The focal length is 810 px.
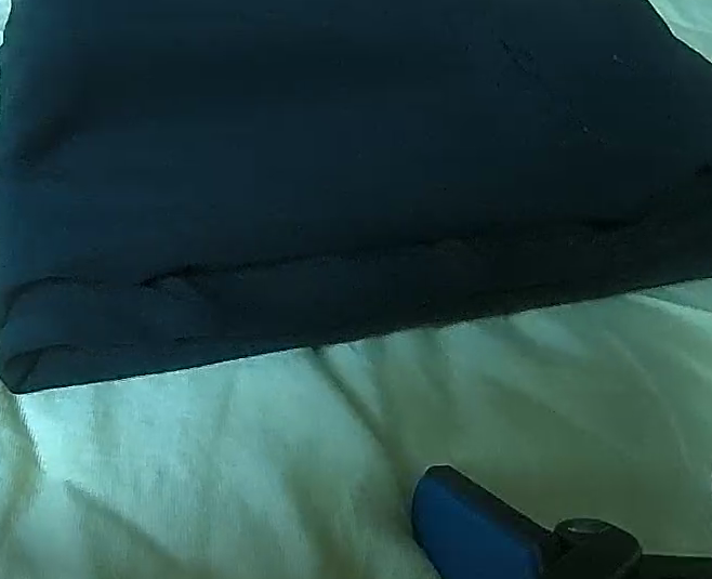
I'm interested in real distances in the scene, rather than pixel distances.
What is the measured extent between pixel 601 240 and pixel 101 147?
0.133m

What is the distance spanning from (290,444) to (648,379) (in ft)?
0.297

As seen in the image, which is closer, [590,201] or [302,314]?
[302,314]

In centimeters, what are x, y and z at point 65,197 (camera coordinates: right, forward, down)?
(-6.7, 18.0, -2.2)

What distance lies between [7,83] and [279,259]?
0.101 metres

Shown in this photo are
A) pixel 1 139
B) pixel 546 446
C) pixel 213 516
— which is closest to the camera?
pixel 213 516

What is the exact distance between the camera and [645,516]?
0.160 m

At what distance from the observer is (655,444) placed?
0.574 feet

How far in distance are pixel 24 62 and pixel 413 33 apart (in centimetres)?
13.0

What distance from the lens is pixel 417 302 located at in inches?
7.43

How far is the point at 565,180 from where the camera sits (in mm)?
213

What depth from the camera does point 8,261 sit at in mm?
167

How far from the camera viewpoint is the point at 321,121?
0.708 feet

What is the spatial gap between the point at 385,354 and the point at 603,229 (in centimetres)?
7.6

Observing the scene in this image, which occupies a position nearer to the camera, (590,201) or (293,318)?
(293,318)

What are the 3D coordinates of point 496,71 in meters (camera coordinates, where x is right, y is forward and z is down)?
(0.047, 0.257, -0.069)

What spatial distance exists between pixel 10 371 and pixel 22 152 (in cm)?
6.4

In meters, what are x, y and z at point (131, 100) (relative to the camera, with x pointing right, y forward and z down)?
(-0.060, 0.213, -0.052)

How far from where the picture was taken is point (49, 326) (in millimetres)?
162

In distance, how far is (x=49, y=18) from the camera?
0.775ft

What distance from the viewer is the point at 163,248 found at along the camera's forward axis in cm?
17.4

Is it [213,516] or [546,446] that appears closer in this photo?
[213,516]

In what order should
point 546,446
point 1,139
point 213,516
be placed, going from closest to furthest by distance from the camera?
1. point 213,516
2. point 546,446
3. point 1,139
